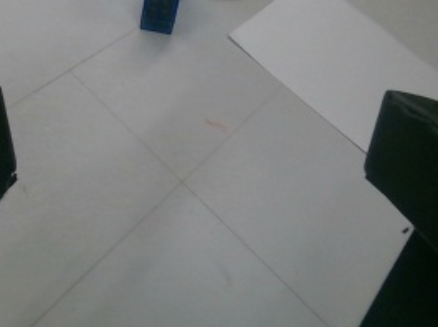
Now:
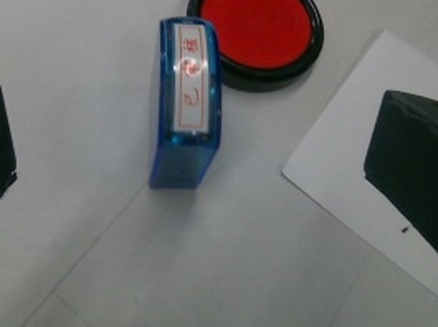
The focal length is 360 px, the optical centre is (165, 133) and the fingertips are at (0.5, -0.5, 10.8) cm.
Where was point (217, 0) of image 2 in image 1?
out of view
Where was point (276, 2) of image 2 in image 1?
out of view
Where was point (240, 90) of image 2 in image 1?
out of view
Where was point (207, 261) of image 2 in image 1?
[172, 72]
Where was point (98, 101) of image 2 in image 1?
out of view
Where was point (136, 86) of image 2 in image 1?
out of view
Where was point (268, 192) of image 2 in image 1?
[218, 44]
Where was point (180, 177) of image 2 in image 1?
[160, 24]
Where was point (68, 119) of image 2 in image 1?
out of view
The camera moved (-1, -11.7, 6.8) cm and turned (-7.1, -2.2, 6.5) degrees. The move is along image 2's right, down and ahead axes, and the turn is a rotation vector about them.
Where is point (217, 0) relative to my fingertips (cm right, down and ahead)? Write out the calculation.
Same point in image 1: out of view, so can't triangulate
Estimated depth ~ 17.9 cm
Right of the camera = (x - centre x) * depth / focal length = (217 - 165) * 17.9 / 360 = 2.6 cm
Down from the camera = (y - centre y) * depth / focal length = (0 - 133) * 17.9 / 360 = -6.6 cm
From the fingertips = (right, down, depth) - fingertips = (2.6, -6.6, 17.9) - (0.5, -0.5, 10.8) = (2.1, -6.1, 7.1) cm
Between the fingers? no
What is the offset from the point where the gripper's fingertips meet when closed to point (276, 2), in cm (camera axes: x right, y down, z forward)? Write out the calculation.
Same point in image 1: out of view, so can't triangulate
Estimated depth ~ 18.1 cm
Right of the camera = (x - centre x) * depth / focal length = (276 - 165) * 18.1 / 360 = 5.6 cm
Down from the camera = (y - centre y) * depth / focal length = (2 - 133) * 18.1 / 360 = -6.6 cm
From the fingertips = (right, down, depth) - fingertips = (5.6, -6.6, 18.1) - (0.5, -0.5, 10.8) = (5.1, -6.1, 7.3) cm
Between the fingers? no
